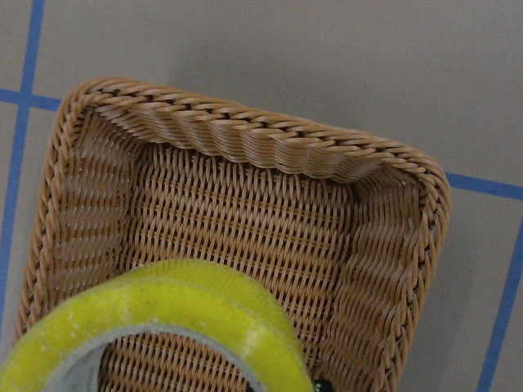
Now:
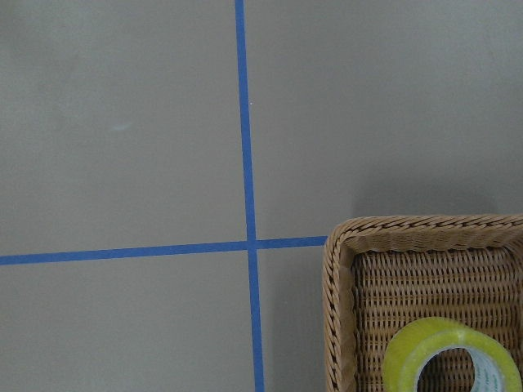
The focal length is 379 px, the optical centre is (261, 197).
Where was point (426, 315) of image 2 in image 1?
[217, 248]
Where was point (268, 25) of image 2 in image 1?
out of view
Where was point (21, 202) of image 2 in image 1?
out of view
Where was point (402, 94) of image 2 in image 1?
out of view
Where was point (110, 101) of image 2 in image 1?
out of view
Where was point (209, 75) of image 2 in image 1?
out of view
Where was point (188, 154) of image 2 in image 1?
out of view
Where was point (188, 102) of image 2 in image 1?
out of view
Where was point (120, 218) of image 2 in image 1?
out of view
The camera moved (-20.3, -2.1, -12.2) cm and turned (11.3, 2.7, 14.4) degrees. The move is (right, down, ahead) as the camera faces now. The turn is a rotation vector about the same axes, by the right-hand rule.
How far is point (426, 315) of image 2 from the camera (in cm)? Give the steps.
In image 1: (217, 248)
Lens distortion: small
Corrected for the turn = (217, 248) rotated by (-11.3, -2.7, -14.4) degrees = (221, 339)
Disparity in x = 221 − 426 = -205 px
Pixels from centre = 221 − 261 = -40 px
Depth = (focal length × move right − pixels from centre × move ahead) ÷ disparity = (379 × (-20.3) − (-40) × (-12.2)) ÷ (-205) = (-7693.7 − 488) ÷ (-205) = -8181.7 ÷ (-205) = 39.9 cm
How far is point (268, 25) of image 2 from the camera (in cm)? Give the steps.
In image 1: out of view, so can't triangulate
Depth ≈ 44.7 cm
